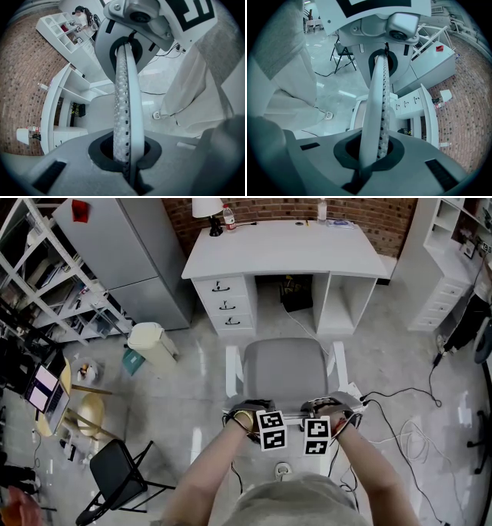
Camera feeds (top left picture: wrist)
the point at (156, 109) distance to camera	775 millimetres
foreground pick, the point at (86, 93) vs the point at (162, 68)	the point at (162, 68)
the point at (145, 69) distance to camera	1047 millimetres
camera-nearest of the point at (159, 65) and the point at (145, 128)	the point at (145, 128)
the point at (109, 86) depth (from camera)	1166 millimetres
